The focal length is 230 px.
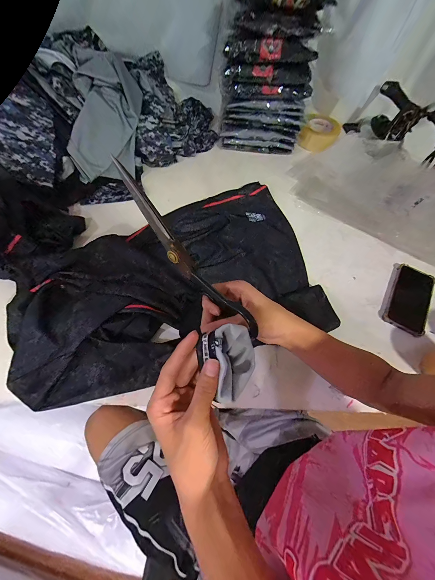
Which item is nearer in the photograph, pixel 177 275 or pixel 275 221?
pixel 177 275

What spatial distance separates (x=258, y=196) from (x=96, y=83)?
482mm

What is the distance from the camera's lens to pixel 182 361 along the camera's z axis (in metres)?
0.219

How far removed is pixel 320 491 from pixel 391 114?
3.016ft

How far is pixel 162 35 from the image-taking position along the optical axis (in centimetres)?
65.5

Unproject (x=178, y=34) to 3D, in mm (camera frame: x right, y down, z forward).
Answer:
(-107, -704, 643)

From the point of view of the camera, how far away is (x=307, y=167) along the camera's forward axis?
65.7 cm

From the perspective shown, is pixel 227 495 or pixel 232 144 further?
pixel 232 144

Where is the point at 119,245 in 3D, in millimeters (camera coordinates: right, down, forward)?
(-211, -96, 504)

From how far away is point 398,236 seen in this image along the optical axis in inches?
22.15

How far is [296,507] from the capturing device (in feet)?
0.870

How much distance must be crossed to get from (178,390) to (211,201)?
51.9cm

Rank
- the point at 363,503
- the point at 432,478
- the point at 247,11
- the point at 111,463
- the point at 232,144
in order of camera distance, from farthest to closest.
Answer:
the point at 232,144 → the point at 247,11 → the point at 111,463 → the point at 363,503 → the point at 432,478

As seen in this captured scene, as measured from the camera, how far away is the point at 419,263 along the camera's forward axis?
551 millimetres

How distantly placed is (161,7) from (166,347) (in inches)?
33.75

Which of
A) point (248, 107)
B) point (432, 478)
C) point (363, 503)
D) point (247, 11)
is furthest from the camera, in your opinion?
point (248, 107)

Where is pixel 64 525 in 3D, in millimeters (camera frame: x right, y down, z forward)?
(-557, 858, 849)

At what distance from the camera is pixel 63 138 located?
56.7 centimetres

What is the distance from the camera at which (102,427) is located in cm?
46.4

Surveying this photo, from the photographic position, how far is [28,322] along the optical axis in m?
0.417

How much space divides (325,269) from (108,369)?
506 mm

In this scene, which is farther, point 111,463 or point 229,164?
point 229,164

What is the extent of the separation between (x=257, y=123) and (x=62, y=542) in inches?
60.43
